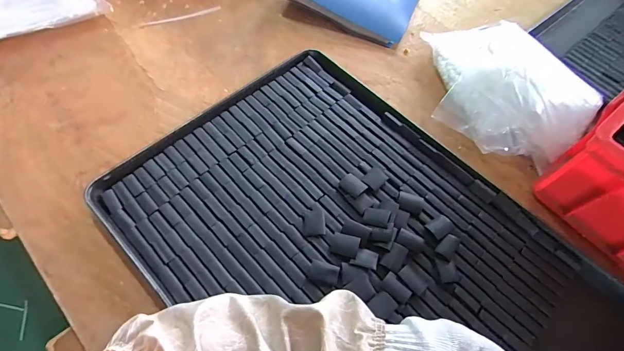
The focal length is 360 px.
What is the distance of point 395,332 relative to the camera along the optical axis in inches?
12.16

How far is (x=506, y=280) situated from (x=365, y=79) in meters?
0.361

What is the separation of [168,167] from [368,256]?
27.6cm

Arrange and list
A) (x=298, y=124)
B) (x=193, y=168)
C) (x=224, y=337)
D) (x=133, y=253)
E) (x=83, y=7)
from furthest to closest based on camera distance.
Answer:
(x=83, y=7) → (x=298, y=124) → (x=193, y=168) → (x=133, y=253) → (x=224, y=337)

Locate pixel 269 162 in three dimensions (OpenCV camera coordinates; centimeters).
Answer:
(-5.7, -1.7, 47.5)

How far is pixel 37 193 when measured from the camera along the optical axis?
44.3 centimetres

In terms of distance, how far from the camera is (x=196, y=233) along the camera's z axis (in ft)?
1.372

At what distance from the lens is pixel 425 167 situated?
49.0 centimetres

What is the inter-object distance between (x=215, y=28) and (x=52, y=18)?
25.5cm

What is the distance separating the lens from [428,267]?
1.369 feet

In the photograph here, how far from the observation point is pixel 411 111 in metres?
0.563

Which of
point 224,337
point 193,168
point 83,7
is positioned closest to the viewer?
point 224,337

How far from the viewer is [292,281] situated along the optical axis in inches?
15.78

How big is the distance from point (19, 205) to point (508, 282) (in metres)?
0.600

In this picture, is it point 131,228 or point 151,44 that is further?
point 151,44

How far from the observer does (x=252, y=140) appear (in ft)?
1.604

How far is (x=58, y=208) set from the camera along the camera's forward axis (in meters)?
0.434

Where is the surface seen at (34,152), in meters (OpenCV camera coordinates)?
(-0.369, -0.030, 0.473)

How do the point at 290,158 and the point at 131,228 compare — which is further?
the point at 290,158

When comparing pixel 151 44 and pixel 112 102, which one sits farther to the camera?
pixel 151 44

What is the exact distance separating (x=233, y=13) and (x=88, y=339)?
547 millimetres

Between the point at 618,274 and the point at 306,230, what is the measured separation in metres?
0.402

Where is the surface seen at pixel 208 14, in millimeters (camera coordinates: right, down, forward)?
(-185, -288, 634)
